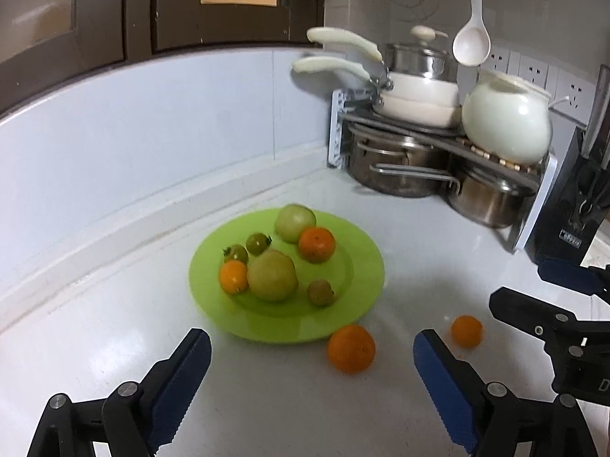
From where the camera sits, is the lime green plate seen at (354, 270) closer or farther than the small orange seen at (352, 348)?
farther
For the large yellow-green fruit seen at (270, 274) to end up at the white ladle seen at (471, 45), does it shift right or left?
right
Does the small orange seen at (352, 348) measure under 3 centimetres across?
No.
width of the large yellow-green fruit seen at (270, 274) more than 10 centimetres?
No.
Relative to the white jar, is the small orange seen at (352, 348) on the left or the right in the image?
left
